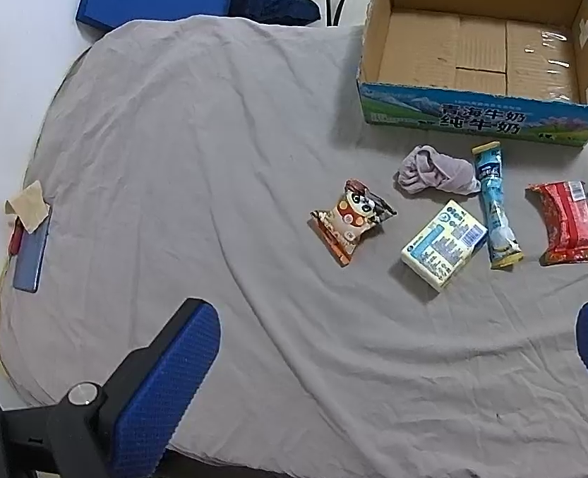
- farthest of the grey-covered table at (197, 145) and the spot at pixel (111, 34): The spot at pixel (111, 34)
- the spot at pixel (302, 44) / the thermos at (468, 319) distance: No thermos visible
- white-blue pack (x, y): (443, 245)
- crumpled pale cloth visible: Yes
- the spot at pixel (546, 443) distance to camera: 15.2 inches
